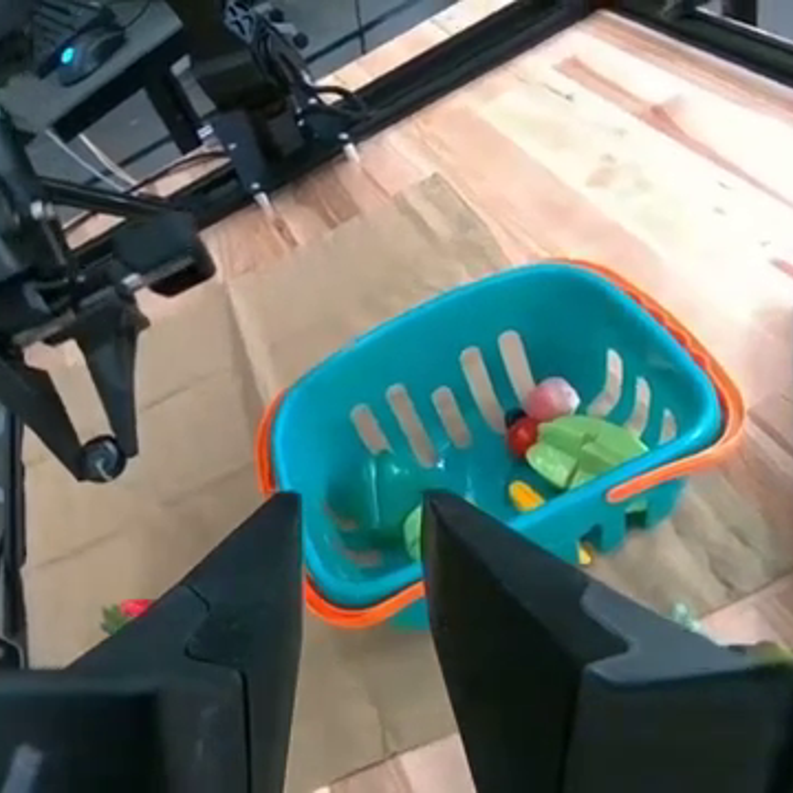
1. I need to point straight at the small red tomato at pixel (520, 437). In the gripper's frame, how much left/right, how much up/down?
right by 12.4 cm, then down by 12.6 cm
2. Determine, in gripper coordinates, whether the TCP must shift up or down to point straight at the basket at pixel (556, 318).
down
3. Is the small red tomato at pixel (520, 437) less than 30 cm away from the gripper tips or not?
nope
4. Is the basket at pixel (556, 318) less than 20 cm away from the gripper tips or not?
nope
